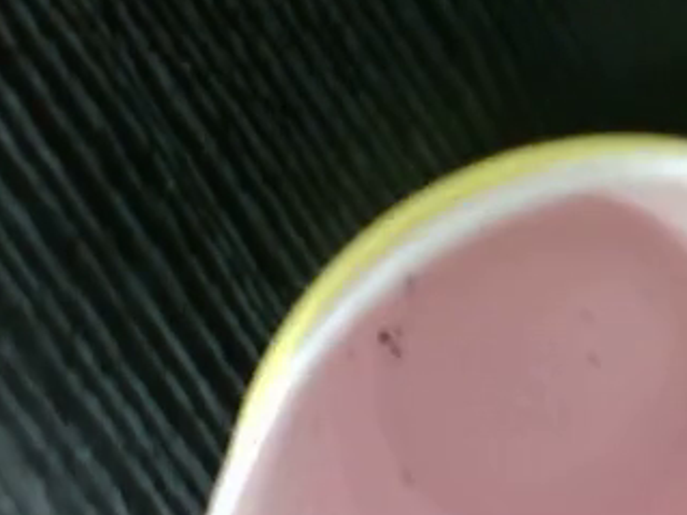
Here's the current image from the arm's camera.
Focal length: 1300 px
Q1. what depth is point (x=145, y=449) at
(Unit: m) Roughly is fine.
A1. Around 0.21 metres.

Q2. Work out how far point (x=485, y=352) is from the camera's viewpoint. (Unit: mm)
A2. The depth is 200 millimetres.

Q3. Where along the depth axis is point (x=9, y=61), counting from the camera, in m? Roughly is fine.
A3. Roughly 0.20 metres from the viewpoint.

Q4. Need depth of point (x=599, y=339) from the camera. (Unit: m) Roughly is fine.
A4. The camera is 0.20 metres from point (x=599, y=339).

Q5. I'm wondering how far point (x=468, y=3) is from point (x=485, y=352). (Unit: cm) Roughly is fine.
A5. ~5 centimetres

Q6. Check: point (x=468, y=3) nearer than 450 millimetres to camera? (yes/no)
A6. yes

